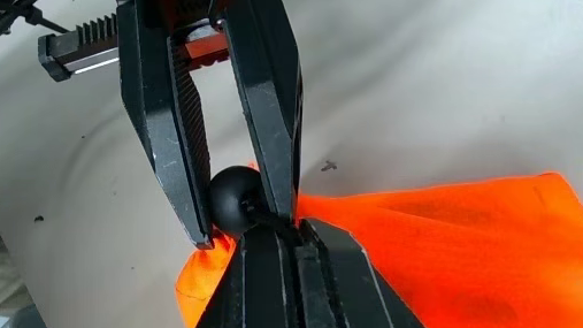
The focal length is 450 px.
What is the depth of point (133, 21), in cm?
11.7
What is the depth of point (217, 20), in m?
0.12
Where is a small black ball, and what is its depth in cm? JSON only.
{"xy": [238, 184], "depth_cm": 10.8}
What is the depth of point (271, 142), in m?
0.10
